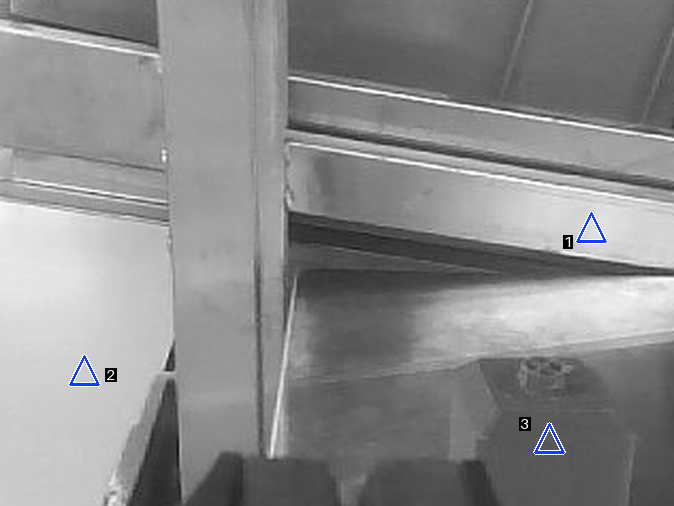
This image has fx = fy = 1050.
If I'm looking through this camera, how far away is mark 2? 79 in
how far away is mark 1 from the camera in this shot 24 in
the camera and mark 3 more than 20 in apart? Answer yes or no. no
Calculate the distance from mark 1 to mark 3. 13 in
